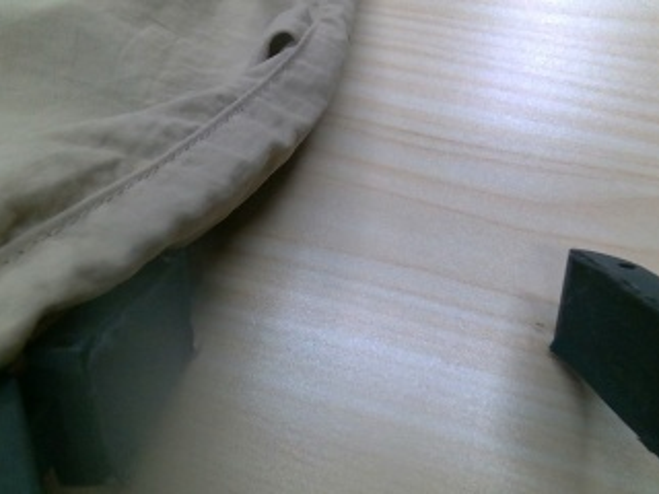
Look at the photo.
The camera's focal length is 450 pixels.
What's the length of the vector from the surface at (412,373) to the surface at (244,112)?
roughly 2.7 inches
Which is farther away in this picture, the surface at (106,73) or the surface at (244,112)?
the surface at (106,73)
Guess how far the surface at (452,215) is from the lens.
roughly 4.6 inches
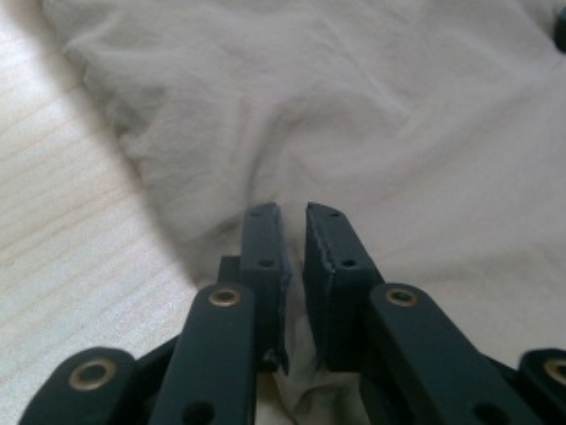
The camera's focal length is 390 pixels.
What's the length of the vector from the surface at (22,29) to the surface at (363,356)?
roughly 6.5 inches
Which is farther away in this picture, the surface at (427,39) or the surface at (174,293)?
the surface at (427,39)
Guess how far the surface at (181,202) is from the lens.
roughly 3.8 inches
